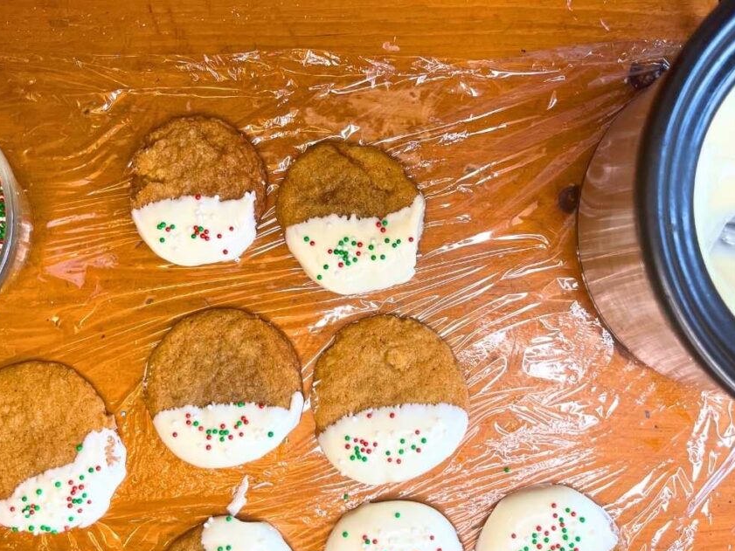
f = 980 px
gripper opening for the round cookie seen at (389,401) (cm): 6
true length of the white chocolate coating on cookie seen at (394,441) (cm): 6
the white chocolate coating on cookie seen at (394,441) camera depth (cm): 40
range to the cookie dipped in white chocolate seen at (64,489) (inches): 16
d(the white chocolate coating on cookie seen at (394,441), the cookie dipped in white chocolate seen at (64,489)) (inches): 5
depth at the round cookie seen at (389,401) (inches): 16
